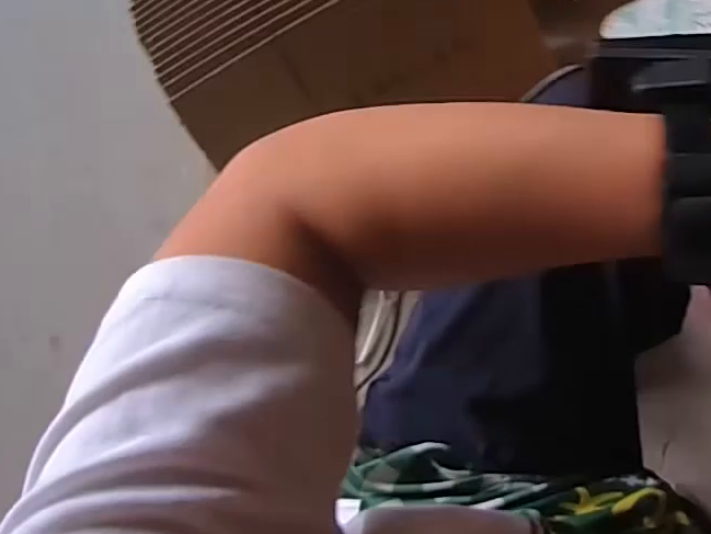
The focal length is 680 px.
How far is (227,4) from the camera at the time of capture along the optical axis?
70.7 centimetres

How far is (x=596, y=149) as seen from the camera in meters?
0.227

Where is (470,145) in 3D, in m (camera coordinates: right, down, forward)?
(0.042, -0.044, 0.240)

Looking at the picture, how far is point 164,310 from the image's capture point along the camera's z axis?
8.62 inches

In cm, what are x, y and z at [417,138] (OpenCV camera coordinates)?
(2.2, -4.7, 24.5)

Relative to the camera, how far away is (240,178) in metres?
0.257

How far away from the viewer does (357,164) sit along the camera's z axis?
0.246 metres

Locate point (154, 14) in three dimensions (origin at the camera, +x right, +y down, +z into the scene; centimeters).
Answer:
(-25.5, -27.9, 74.4)

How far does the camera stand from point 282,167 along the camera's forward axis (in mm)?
252

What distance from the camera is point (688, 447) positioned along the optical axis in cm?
73.9

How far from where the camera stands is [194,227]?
0.256 metres

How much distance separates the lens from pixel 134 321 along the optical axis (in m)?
0.218
